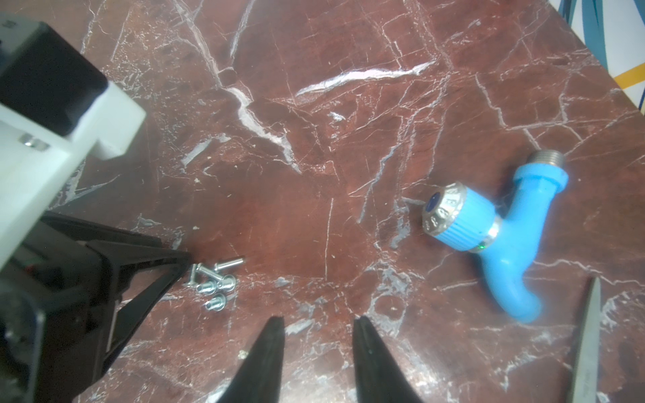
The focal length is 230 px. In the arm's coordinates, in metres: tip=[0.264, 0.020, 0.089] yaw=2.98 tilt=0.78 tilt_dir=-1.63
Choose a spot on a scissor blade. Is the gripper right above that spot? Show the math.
Scissor blade: pixel (585, 371)
Spot straight below the gripper: (329, 305)
Error right in the picture ≈ 0.161 m
Error up in the picture ≈ -0.032 m
Picture right, in the arm's axes = (cos(yaw), sin(yaw)) = (cos(2.98), sin(2.98)) = (-0.987, 0.161)
Picture up, in the arm's axes = (-sin(yaw), cos(yaw)) = (-0.161, -0.987)
Move = error right × picture right + error up × picture up = 0.161 × (-0.987, 0.161) + (-0.032) × (-0.161, -0.987) = (-0.154, 0.058) m
Goal = tip + move = (0.264, 0.020) + (-0.154, 0.058) = (0.110, 0.078) m
Distance to move = √((-0.154)² + 0.058²) = 0.165 m
Lined up (within 0.02 m)? 0.165 ≥ 0.02, so no
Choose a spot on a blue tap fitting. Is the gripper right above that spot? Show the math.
Blue tap fitting: pixel (462, 220)
Spot straight below the gripper: (329, 305)
Error right in the picture ≈ 0.085 m
Error up in the picture ≈ 0.050 m
Picture right, in the arm's axes = (cos(yaw), sin(yaw)) = (cos(2.98), sin(2.98)) = (-0.987, 0.161)
Picture up, in the arm's axes = (-sin(yaw), cos(yaw)) = (-0.161, -0.987)
Move = error right × picture right + error up × picture up = 0.085 × (-0.987, 0.161) + 0.050 × (-0.161, -0.987) = (-0.092, -0.036) m
Goal = tip + move = (0.264, 0.020) + (-0.092, -0.036) = (0.172, -0.016) m
Distance to move = √((-0.092)² + (-0.036)²) = 0.099 m
Lined up (within 0.02 m)? 0.099 ≥ 0.02, so no
